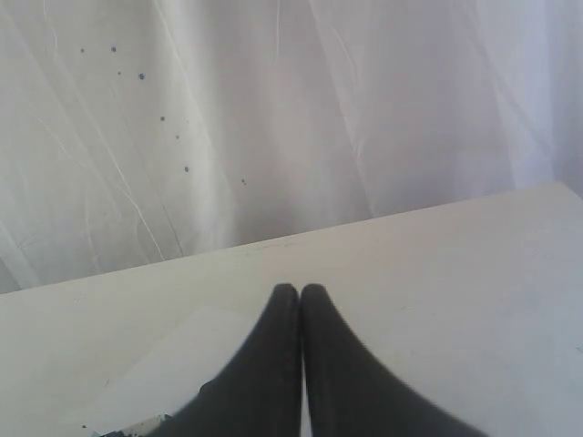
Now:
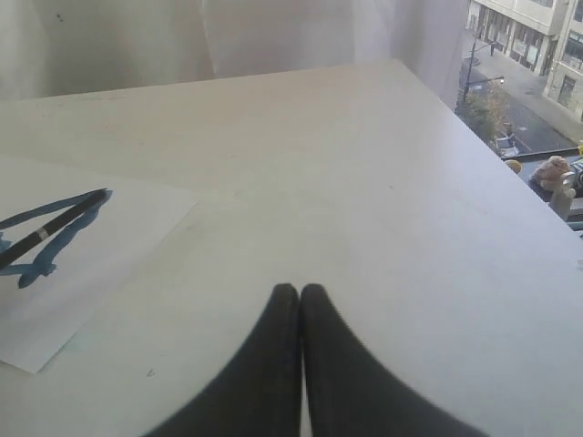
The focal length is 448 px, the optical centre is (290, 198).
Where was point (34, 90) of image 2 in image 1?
[225, 240]
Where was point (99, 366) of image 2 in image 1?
out of view
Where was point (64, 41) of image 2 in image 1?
[248, 200]
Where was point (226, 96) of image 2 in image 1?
[387, 239]
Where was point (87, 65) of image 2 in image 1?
[266, 216]
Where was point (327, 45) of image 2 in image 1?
[482, 177]
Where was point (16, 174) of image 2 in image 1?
[222, 330]
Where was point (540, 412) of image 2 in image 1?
out of view
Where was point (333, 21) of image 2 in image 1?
[486, 154]
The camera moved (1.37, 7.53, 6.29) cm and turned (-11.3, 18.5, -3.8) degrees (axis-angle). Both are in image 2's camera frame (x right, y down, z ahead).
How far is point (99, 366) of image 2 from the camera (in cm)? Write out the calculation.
Match in image 1: out of view, so can't triangulate
Depth by eye ≈ 29.2 cm
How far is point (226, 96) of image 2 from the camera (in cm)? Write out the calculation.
Match in image 1: (387, 239)
Lens distortion: small
Corrected for the turn = (387, 239) rotated by (11.3, -18.5, 3.8) degrees = (240, 151)
Disparity in y = 151 - 96 = 55 px
Pixels from centre = 151 - 198 = -47 px
Depth = (focal length * move down - pixels from centre * move ahead) / disparity = (448 * 7.53 - (-47) * 6.29) / 55 = (3373.44 - (-295.63)) / 55 = 3669.07 / 55 = 66.7 cm
